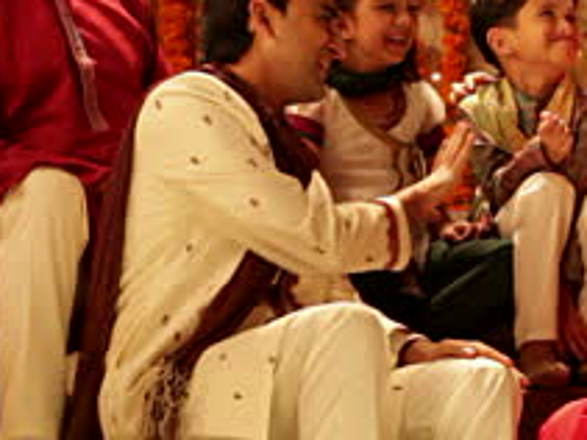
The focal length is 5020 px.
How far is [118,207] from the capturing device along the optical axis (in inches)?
434

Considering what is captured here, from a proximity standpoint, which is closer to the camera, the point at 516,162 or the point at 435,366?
the point at 435,366

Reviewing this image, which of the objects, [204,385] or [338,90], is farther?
[338,90]

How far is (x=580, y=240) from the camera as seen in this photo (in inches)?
482

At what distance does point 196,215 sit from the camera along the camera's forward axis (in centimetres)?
1088

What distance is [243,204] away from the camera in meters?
10.7

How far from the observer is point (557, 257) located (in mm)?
12169

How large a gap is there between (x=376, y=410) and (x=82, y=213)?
165cm

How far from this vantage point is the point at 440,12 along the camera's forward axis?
1806 cm

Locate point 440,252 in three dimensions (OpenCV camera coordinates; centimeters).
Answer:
(37, 8, 1243)

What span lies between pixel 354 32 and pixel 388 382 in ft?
7.52

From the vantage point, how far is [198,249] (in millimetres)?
10841

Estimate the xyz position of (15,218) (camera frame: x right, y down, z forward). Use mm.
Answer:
(-644, -3, 11614)

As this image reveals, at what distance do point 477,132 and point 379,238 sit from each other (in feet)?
6.86

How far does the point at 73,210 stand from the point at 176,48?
6208 millimetres

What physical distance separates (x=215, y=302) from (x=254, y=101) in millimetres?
516

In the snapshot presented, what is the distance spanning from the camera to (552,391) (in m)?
11.9

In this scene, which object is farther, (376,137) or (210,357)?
(376,137)

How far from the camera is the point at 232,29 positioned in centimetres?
1111

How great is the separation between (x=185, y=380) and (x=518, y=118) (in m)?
2.41

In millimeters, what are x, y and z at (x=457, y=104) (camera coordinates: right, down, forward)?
(435, -306, 13297)
